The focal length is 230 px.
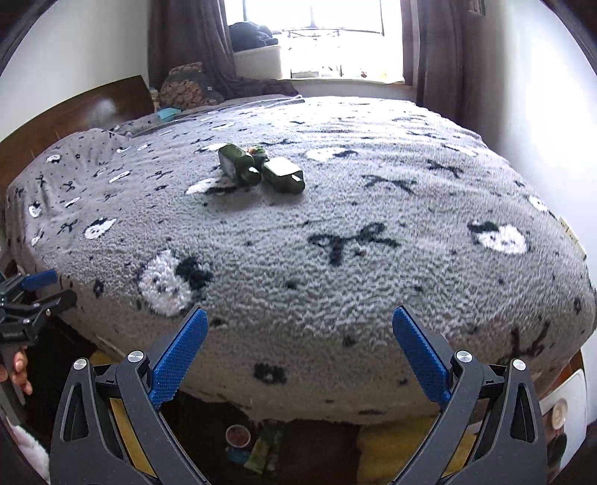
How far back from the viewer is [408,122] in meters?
0.579

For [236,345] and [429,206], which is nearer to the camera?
[236,345]

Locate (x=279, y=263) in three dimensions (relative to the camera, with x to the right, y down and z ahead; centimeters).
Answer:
(-1.6, 1.6, 20.4)

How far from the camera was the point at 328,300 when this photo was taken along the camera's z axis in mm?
175

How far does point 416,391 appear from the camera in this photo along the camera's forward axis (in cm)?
14.6

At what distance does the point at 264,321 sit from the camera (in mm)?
174

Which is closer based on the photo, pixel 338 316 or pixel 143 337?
pixel 338 316

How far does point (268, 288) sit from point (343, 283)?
0.062 m

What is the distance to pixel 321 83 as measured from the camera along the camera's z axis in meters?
1.418

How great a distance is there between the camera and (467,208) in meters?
0.246

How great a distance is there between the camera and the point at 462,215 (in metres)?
0.237

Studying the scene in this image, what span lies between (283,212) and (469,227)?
227 millimetres

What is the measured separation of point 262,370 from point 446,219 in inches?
10.09

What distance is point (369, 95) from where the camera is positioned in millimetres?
1400

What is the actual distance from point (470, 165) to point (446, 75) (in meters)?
1.424

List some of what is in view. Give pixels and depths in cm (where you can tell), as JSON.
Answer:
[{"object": "label", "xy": [230, 163], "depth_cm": 32.1}, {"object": "dark wooden headboard", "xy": [75, 112]}, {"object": "small round cup", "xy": [238, 435]}, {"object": "green wrapper", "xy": [263, 448]}]

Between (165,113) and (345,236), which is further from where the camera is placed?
(165,113)

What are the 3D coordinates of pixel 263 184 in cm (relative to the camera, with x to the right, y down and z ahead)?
(-5.0, -9.1, 33.3)
